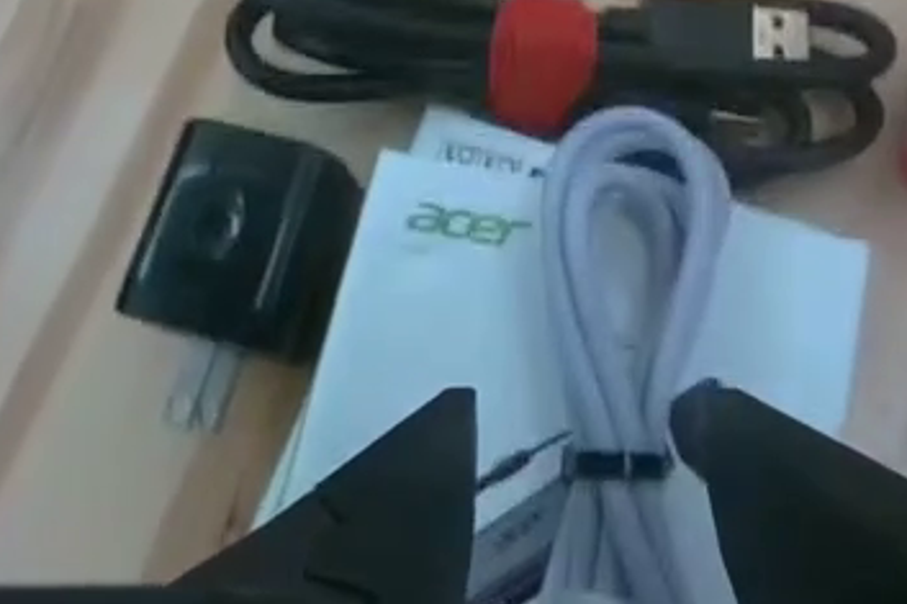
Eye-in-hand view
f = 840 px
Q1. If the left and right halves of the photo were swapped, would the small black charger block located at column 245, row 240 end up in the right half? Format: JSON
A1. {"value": "yes"}

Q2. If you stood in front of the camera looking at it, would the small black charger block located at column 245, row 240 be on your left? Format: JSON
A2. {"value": "no"}

